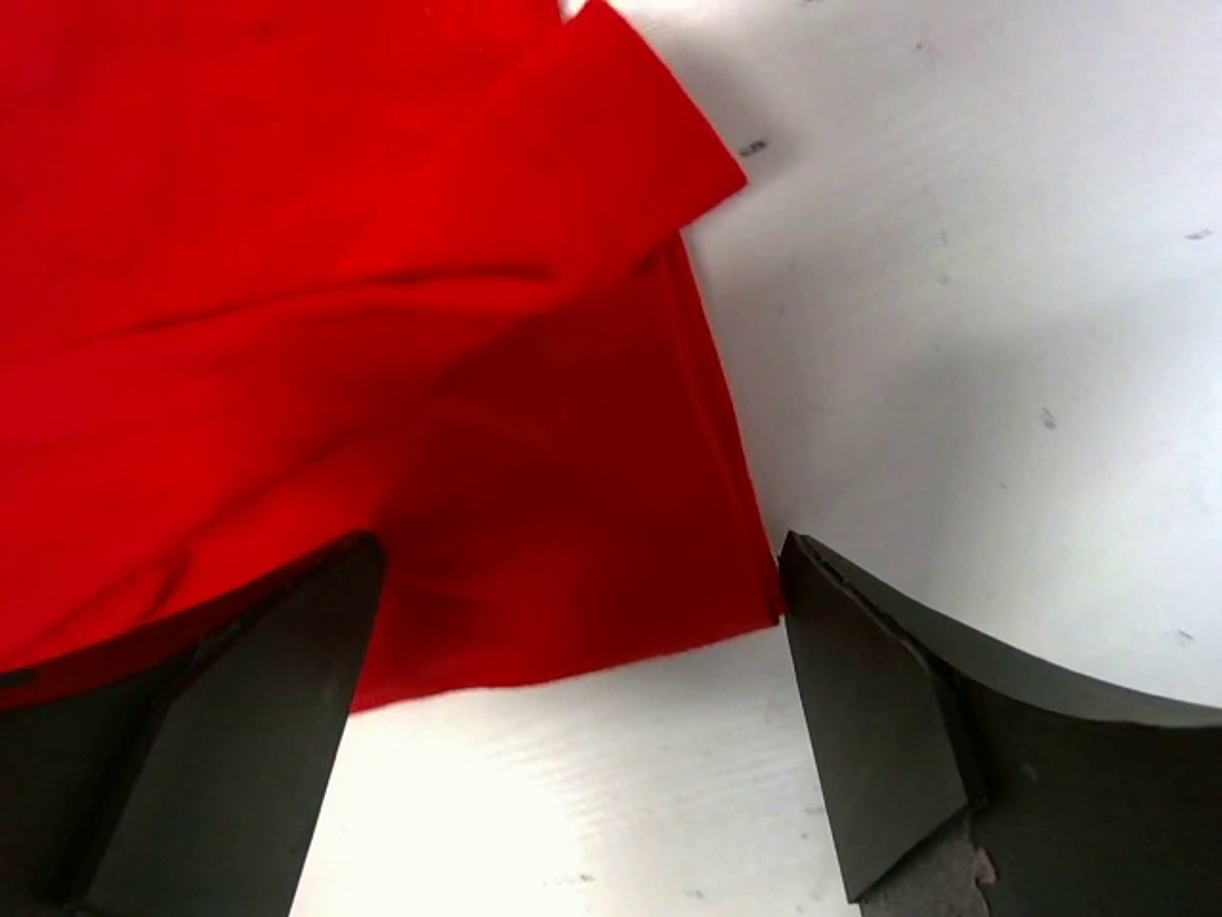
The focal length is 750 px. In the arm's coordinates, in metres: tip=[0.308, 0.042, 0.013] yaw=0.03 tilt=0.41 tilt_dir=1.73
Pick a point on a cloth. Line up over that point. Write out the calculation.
Cloth: pixel (346, 272)
Where the gripper would land: (580, 549)
Error right in the picture ≈ -0.039 m
Error up in the picture ≈ 0.055 m
Picture right, in the arm's axes = (cos(yaw), sin(yaw)) = (cos(0.03), sin(0.03)) = (1.000, 0.030)
Picture up, in the arm's axes = (-sin(yaw), cos(yaw)) = (-0.030, 1.000)
Move = error right × picture right + error up × picture up = -0.039 × (1.000, 0.030) + 0.055 × (-0.030, 1.000) = (-0.041, 0.054) m
Goal = tip + move = (0.308, 0.042) + (-0.041, 0.054) = (0.267, 0.096) m
Distance to move = √((-0.041)² + 0.054²) = 0.068 m
Lined up before the move (within 0.02 m)? 0.068 ≥ 0.02, so no
